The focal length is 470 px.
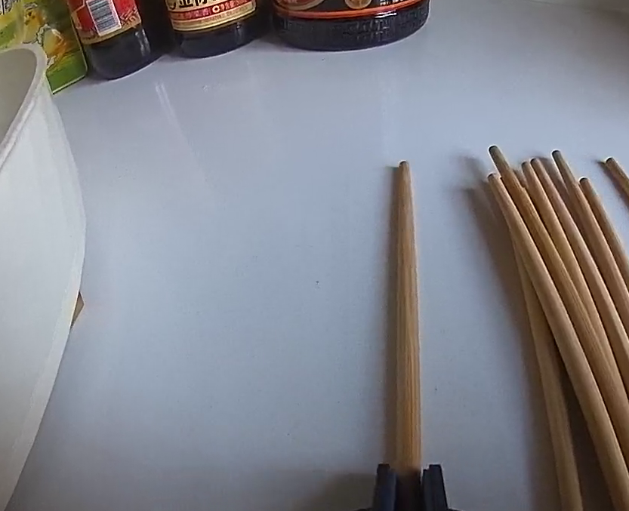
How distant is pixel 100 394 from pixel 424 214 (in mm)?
137

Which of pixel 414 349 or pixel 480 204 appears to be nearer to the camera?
pixel 414 349

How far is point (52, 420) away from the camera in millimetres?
146

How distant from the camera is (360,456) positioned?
12.2 cm

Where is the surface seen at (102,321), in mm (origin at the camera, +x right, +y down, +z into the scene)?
(-85, 21, 169)

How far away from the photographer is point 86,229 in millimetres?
204

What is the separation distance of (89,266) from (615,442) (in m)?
0.211

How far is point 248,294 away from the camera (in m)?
0.163

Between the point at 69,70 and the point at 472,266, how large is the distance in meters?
0.343

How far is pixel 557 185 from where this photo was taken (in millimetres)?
174

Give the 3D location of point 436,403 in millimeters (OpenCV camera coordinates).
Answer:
(36, 44, 128)

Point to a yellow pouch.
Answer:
(1, 0)

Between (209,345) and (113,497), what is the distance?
6.1 cm

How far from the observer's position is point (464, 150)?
195 millimetres

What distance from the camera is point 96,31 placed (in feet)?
0.880

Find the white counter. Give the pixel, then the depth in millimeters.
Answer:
(273, 220), 184 millimeters

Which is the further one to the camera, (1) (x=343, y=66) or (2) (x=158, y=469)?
(1) (x=343, y=66)

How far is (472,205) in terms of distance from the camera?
17.4 centimetres

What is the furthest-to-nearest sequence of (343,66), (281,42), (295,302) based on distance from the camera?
(281,42) → (343,66) → (295,302)
